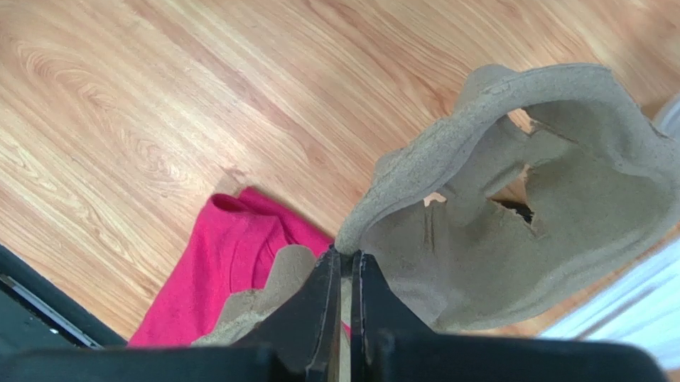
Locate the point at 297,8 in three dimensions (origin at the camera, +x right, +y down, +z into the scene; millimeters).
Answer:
(-35, -148, 379)

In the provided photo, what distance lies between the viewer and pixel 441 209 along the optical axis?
0.179m

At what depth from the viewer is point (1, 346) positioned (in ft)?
1.485

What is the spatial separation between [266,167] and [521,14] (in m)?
0.244

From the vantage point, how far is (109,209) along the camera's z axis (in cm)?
42.3

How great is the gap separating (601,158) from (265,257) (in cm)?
30.0

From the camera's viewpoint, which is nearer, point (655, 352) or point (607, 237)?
point (607, 237)

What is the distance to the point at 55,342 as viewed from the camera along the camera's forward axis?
44.9 centimetres

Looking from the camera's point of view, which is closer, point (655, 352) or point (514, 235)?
point (514, 235)

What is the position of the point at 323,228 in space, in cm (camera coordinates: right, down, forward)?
(-1.5, 3.4, 41.0)

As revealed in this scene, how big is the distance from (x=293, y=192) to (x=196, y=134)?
0.323 feet

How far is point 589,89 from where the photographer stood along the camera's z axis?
115 mm

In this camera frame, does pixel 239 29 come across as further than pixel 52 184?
No

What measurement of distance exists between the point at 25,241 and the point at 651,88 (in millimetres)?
570

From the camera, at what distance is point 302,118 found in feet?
1.293

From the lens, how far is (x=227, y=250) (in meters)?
0.391

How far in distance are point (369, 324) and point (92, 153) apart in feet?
1.328

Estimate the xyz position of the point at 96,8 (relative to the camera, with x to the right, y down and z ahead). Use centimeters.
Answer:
(-20.5, -15.3, 39.1)

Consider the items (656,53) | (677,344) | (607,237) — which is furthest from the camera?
(677,344)

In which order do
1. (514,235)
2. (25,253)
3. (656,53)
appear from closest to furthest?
(514,235) → (656,53) → (25,253)

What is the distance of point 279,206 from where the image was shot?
39.8cm

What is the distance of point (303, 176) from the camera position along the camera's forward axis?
40.3 centimetres

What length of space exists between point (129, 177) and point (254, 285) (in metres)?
0.150
